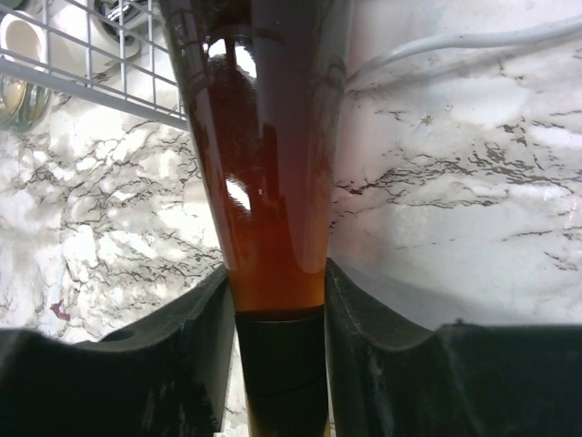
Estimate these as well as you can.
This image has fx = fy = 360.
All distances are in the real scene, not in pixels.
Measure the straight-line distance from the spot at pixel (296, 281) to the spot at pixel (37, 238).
Going straight from the spot at pixel (296, 281) to the spot at pixel (37, 238) covers 10.4 inches.
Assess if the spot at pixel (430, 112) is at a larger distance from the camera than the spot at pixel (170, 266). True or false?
False.
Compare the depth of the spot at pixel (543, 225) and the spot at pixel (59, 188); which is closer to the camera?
Measured from the camera, the closer of the spot at pixel (543, 225) and the spot at pixel (59, 188) is the spot at pixel (543, 225).
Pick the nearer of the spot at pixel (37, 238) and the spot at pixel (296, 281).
Of the spot at pixel (37, 238) and the spot at pixel (296, 281), nearest the camera position is the spot at pixel (296, 281).
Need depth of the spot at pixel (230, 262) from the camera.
The camera sees the spot at pixel (230, 262) at a depth of 4.4 inches.
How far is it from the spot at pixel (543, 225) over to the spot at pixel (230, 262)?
A straight line from the spot at pixel (543, 225) to the spot at pixel (230, 262) would be 4.0 inches long.
